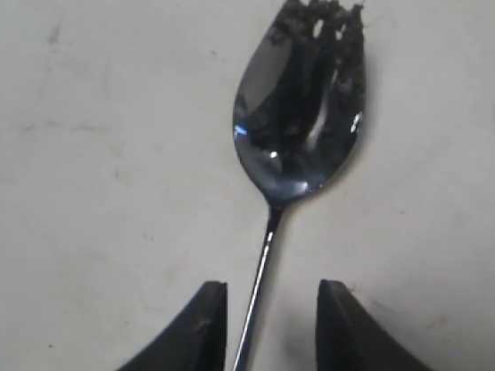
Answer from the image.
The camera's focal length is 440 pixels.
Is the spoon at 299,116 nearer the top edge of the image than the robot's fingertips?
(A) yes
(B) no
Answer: A
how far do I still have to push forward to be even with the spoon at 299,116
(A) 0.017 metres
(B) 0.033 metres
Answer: B
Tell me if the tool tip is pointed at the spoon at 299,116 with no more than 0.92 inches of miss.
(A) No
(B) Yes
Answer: A
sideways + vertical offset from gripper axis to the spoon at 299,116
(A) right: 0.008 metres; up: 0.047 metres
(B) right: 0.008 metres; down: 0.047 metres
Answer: A
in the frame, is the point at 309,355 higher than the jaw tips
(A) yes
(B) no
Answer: B
